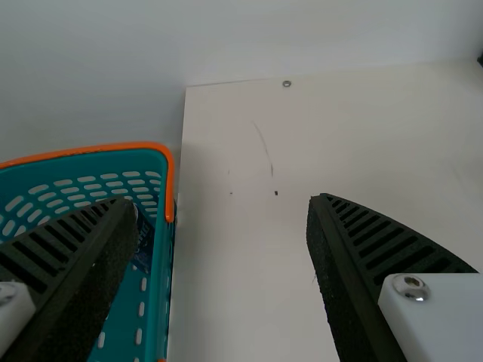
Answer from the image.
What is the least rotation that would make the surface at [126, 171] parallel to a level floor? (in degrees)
85°
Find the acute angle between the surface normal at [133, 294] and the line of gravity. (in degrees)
1°
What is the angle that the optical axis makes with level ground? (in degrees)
58°
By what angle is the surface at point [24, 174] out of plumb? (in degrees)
11°
